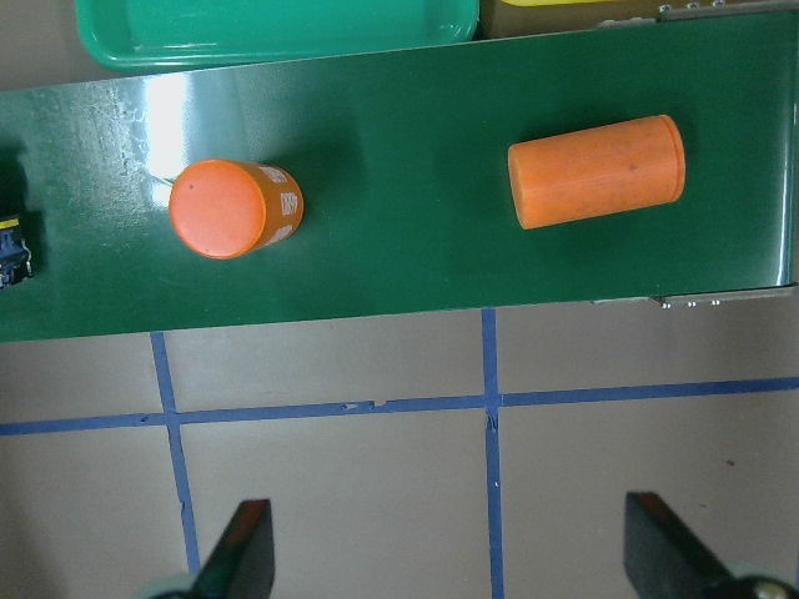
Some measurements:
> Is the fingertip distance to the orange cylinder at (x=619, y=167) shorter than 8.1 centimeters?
No
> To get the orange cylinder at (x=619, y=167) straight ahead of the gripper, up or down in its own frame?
Up
